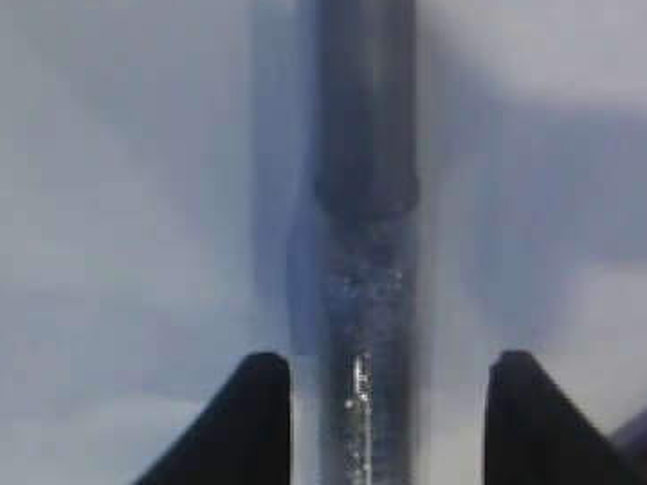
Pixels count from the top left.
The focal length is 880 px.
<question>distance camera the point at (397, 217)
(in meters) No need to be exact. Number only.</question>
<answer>0.11</answer>
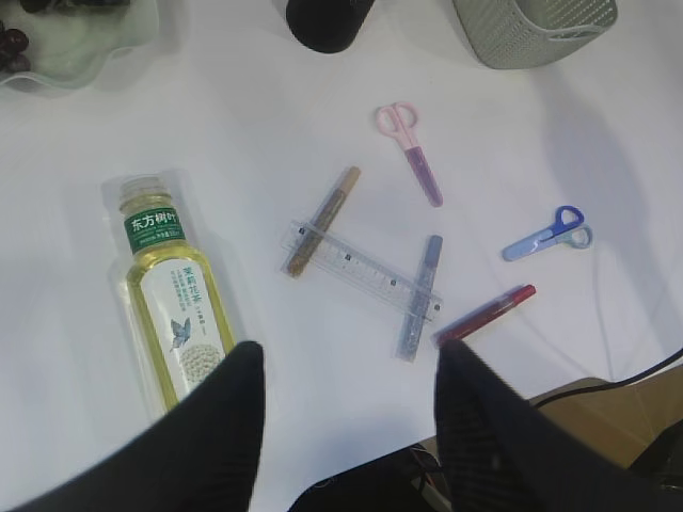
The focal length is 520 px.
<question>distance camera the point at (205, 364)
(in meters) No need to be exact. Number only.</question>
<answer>0.37</answer>
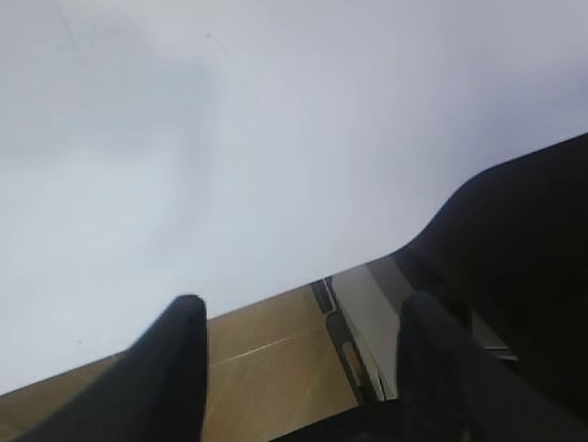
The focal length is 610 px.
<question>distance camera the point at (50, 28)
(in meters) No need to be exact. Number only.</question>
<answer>0.27</answer>
